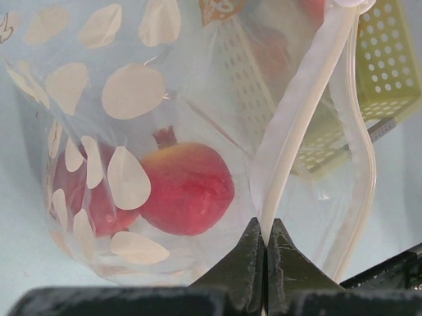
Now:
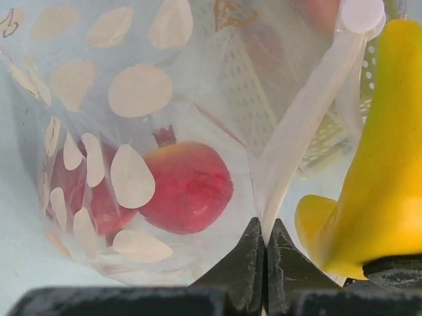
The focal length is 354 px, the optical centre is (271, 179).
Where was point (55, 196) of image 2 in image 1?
[57, 197]
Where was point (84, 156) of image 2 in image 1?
[85, 158]
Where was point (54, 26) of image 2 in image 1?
[58, 29]
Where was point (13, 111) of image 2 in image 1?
[19, 114]
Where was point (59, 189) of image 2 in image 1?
[60, 191]
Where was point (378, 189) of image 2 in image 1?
moved
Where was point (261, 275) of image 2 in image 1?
on the gripper
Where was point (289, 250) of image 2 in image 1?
on the gripper
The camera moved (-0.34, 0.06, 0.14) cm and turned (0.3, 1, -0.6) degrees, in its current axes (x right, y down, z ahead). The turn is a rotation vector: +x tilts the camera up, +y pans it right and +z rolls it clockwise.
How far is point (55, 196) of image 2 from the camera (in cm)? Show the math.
Same point in image 1: (57, 197)
Lens distortion: small
With the camera's turn undone = (57, 197) rotated by (-0.3, -1, 0.6) degrees = (48, 197)
Parallax in x = 48 - 55 = -7 px, too small to triangulate
Depth ~ 29.5 cm
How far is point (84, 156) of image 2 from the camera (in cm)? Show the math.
Same point in image 1: (85, 158)
Lens distortion: small
With the camera's turn undone = (85, 158) rotated by (-0.3, -1, 0.6) degrees = (77, 158)
Parallax in x = 77 - 84 = -7 px, too small to triangulate
Depth ~ 30.4 cm
